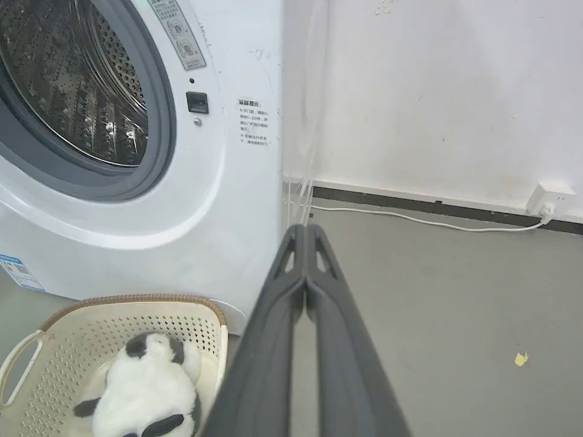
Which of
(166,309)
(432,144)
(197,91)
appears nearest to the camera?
(197,91)

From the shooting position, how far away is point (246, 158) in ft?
1.080

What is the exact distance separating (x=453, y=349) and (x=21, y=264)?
2.970 feet

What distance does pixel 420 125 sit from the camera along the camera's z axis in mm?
784

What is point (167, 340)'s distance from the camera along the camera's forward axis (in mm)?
525

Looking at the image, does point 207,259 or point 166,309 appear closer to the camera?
point 207,259

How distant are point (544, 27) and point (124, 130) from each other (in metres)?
0.943

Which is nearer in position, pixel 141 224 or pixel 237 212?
pixel 237 212

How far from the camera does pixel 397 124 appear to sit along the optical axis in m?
0.794

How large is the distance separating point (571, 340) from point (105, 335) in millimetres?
971

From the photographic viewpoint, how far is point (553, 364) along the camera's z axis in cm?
58.6

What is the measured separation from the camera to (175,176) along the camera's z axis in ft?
1.292

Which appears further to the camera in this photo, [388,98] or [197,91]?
[388,98]

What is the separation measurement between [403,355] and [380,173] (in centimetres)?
51.0

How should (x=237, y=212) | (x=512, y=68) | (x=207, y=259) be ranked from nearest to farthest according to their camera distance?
(x=237, y=212)
(x=207, y=259)
(x=512, y=68)

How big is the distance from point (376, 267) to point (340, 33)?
23.06 inches

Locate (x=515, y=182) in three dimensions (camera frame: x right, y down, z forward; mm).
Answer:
(647, -105, 829)

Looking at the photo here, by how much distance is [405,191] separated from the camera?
90.8cm

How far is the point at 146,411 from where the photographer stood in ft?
1.314

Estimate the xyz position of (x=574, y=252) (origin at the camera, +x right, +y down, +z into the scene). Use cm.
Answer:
(83.4, 10.0, 83.1)

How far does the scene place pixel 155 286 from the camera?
531mm

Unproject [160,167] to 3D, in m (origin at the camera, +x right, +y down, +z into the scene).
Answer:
(-0.170, -0.066, 0.385)

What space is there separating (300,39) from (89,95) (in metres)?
0.506
